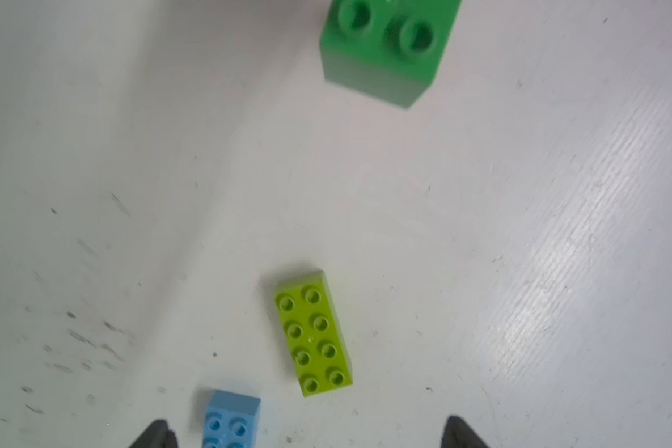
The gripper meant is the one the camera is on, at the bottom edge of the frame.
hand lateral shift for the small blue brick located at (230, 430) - 49 millimeters left
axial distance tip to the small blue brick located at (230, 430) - 93 millimeters
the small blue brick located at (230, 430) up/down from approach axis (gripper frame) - 126 millimeters down
